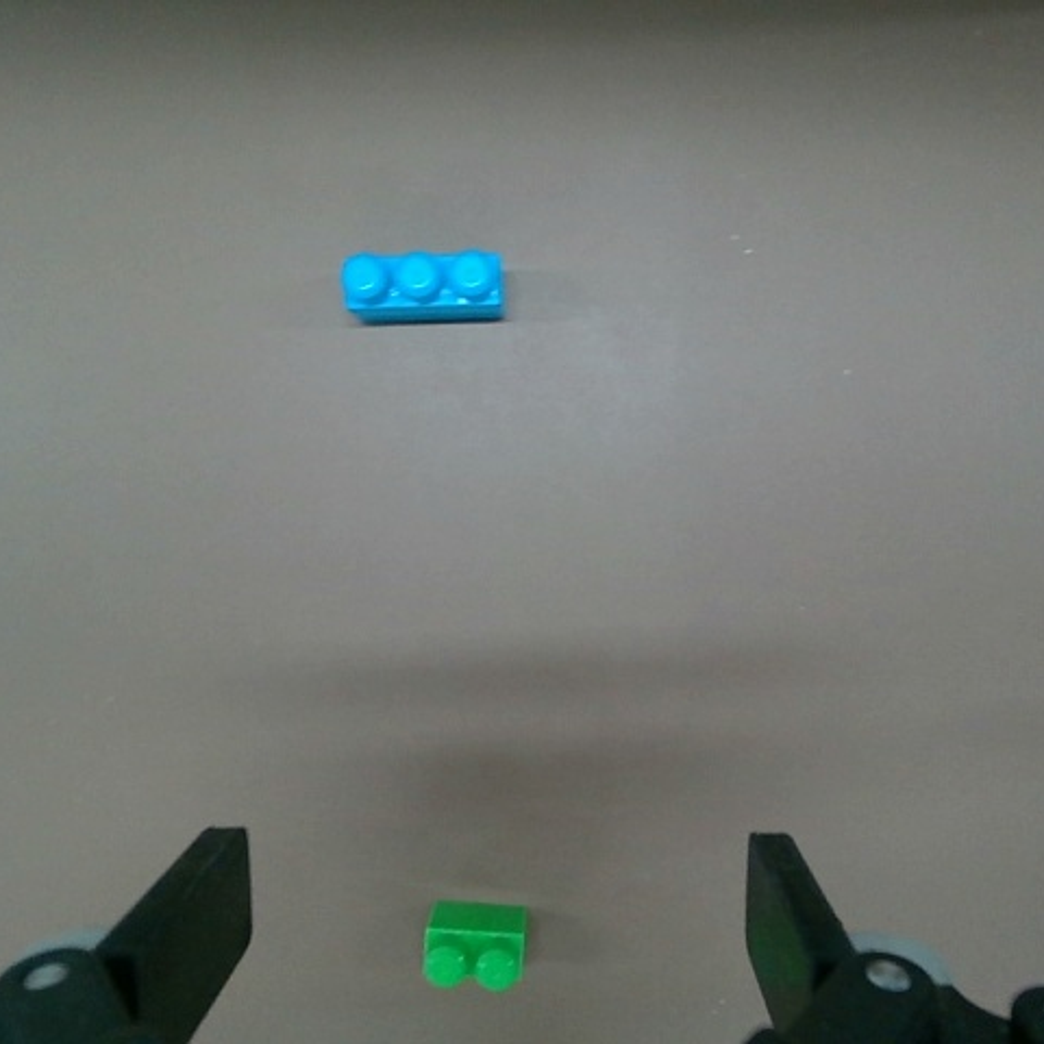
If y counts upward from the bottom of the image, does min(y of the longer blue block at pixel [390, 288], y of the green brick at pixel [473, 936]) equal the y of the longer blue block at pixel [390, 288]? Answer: no
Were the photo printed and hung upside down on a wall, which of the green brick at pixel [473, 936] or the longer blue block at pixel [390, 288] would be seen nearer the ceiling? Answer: the green brick
